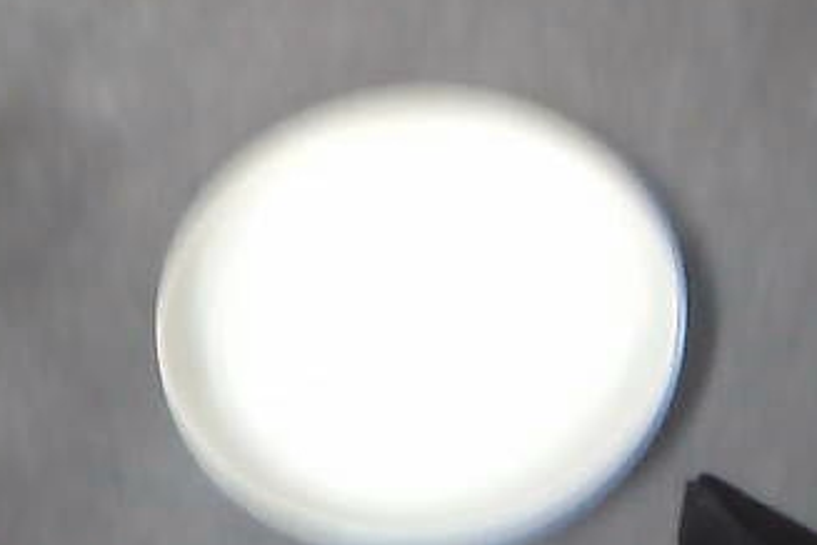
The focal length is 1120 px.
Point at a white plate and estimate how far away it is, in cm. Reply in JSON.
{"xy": [423, 296], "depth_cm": 47.9}
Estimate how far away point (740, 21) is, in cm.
51.4
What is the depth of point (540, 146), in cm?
49.8
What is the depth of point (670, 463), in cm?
42.2
